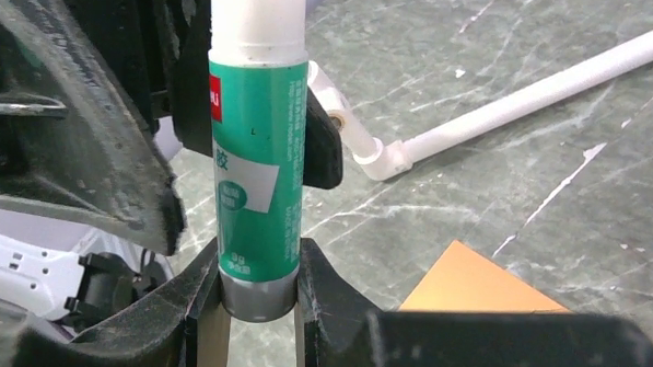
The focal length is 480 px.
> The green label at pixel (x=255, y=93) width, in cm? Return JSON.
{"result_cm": 1.9}
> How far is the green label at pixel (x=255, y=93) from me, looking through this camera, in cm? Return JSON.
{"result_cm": 9.0}
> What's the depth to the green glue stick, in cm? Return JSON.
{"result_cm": 8.7}
